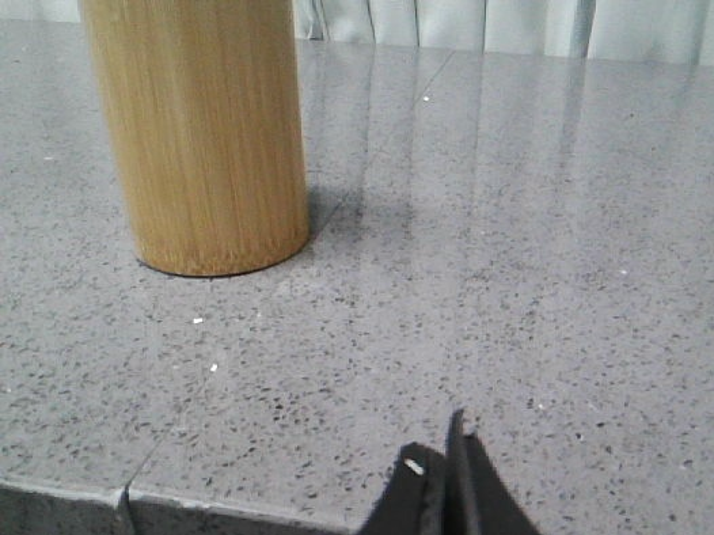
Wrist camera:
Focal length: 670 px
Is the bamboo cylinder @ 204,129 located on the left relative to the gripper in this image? yes
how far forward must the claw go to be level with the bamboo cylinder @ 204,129 Still 6.7 in.
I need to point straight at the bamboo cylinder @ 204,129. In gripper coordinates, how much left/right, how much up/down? Move the gripper 3.6 in left and 1.8 in up.
